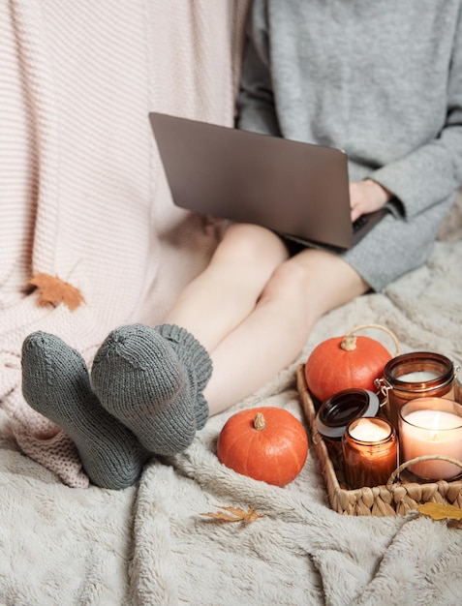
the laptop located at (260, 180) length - 1.2 ft
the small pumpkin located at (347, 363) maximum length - 0.4 ft
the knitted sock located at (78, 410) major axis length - 0.7 ft
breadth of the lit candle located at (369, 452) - 0.2 ft
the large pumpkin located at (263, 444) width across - 0.4 ft
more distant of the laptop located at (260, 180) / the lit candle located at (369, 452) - the laptop
